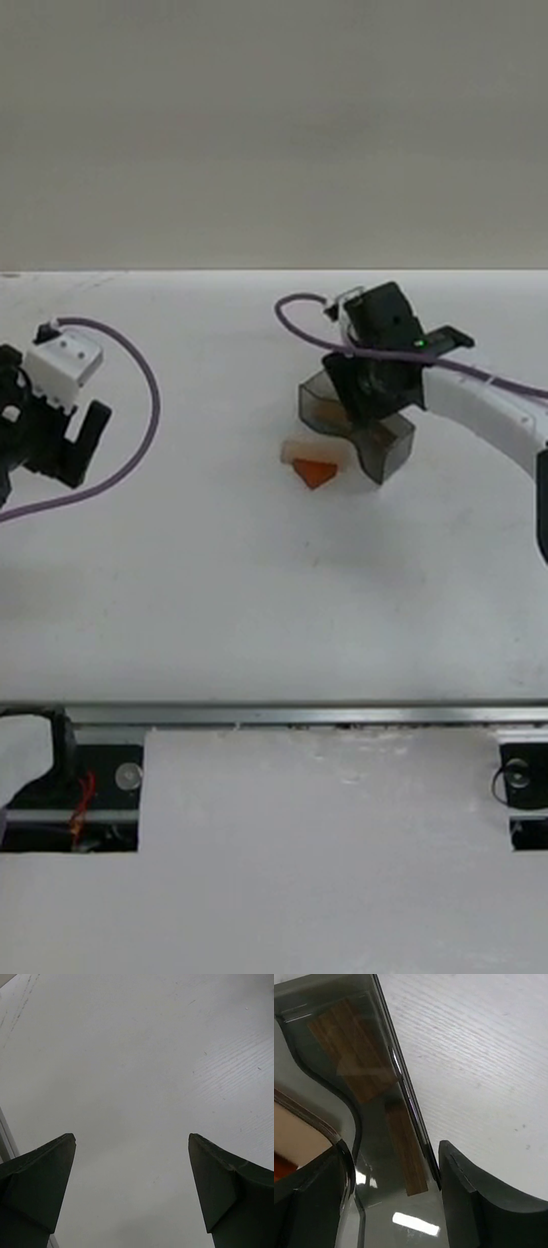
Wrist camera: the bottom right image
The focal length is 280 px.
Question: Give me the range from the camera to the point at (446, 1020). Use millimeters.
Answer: roughly 195mm

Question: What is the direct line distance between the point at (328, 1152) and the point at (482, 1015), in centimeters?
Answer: roughly 14.2cm

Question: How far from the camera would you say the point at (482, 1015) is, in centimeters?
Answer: roughly 19.8cm

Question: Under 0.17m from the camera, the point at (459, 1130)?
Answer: no

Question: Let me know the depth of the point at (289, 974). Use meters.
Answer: roughly 0.175m

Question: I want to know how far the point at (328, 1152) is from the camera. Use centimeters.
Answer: roughly 12.2cm

